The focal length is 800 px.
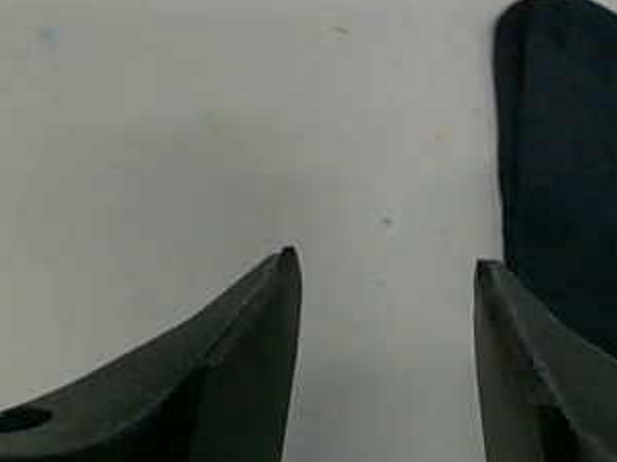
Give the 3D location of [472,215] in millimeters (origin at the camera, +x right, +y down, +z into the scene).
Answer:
(65, -6, 310)

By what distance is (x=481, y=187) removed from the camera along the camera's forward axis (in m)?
0.313

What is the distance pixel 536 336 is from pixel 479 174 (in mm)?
219

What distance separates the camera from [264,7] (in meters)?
0.293

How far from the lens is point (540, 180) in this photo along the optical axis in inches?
12.20

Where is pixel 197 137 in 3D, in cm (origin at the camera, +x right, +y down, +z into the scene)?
(-3.7, -3.2, 27.4)

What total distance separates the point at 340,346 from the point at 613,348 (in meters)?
0.115

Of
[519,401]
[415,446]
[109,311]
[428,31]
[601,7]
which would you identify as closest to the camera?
[519,401]

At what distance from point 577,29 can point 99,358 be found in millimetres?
233

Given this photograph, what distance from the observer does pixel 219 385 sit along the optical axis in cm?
9.7

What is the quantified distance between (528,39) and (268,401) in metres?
0.243

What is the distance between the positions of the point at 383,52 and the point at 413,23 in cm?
2.1

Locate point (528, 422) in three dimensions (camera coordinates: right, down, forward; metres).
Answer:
(0.023, 0.020, 0.082)

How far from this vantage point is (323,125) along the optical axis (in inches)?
11.53

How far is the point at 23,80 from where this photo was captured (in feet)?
0.845

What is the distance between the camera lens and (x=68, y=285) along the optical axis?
25.2 cm

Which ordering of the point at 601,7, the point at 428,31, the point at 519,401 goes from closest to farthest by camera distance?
the point at 519,401 → the point at 428,31 → the point at 601,7

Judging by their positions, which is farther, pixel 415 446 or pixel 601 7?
pixel 601 7

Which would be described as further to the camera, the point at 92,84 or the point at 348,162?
the point at 348,162

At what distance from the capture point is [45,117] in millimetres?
258

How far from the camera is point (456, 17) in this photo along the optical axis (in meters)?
0.325

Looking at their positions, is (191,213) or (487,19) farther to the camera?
(487,19)
